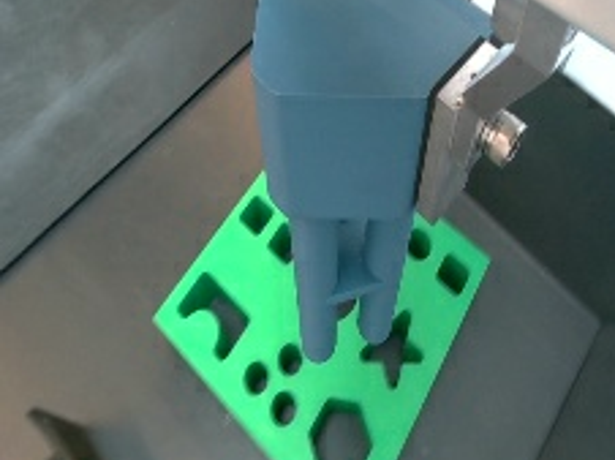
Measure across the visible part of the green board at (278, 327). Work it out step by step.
True size ~ 24.0 cm
Opposite edges: (181, 281), (426, 398)
Size in pixels = sqrt((426 - 181)**2 + (398 - 281)**2) = 272 px
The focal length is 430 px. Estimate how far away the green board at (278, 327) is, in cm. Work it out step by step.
Depth = focal length * true size / size in pixels = 430 * 24.0 / 272 = 37.9 cm
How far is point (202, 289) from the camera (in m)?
0.422
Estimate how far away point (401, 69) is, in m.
0.114
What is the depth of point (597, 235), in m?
0.408
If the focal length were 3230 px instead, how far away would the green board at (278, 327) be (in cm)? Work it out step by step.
Depth = focal length * true size / size in pixels = 3230 * 24.0 / 272 = 285.0 cm
